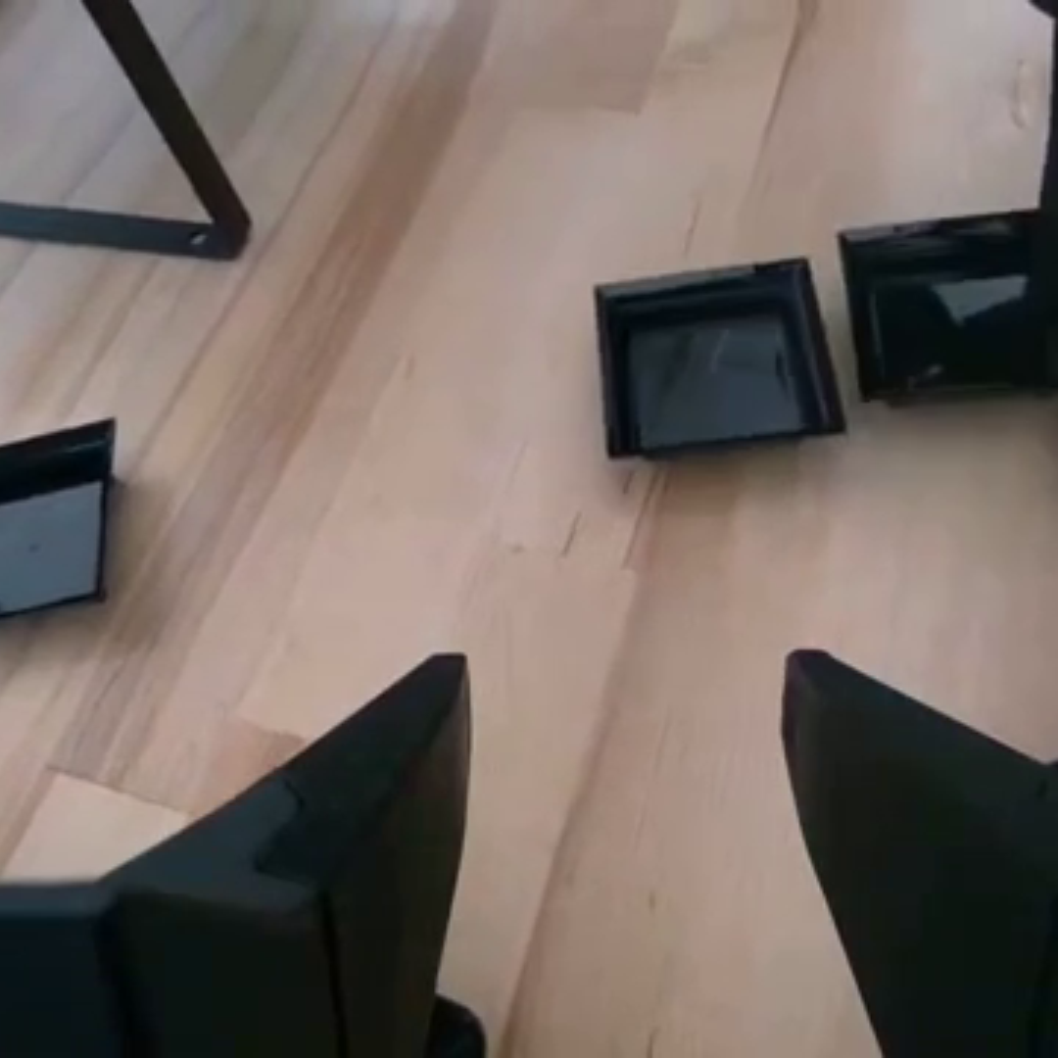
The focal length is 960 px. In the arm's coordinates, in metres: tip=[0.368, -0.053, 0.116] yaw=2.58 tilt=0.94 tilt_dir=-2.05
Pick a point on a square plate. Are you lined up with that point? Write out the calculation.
Square plate: at (968, 295)
Where the gripper would land, going straight down: (663, 927)
Error right in the image ≈ 0.098 m
Error up in the image ≈ 0.160 m
Image right, in the arm's axes = (cos(yaw), sin(yaw)) = (cos(2.58), sin(2.58)) = (-0.846, 0.533)
Image up, in the arm's axes = (-sin(yaw), cos(yaw)) = (-0.533, -0.846)
Move = error right × image right + error up × image up = 0.098 × (-0.846, 0.533) + 0.160 × (-0.533, -0.846) = (-0.168, -0.083) m
Target = tip + move = (0.368, -0.053) + (-0.168, -0.083) = (0.200, -0.136) m
Distance to move = √((-0.168)² + (-0.083)²) = 0.187 m
Lined up (within 0.02 m)? 0.187 ≥ 0.02, so no
